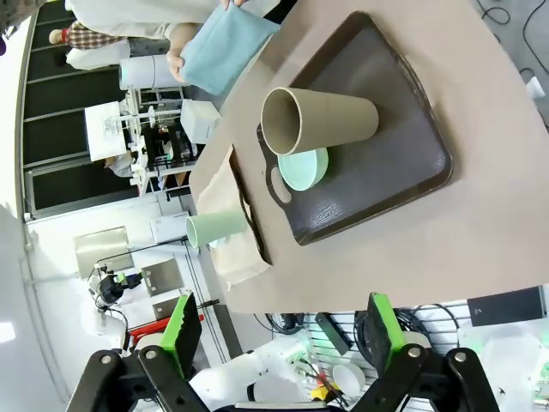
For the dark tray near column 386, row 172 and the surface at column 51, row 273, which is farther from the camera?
surface at column 51, row 273
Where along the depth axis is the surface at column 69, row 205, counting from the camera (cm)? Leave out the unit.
384.1
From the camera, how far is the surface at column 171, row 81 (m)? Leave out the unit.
3.018
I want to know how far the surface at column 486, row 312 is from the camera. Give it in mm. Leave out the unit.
462
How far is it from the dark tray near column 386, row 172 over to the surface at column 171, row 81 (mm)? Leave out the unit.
3190
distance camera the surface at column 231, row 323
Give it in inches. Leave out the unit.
152.2
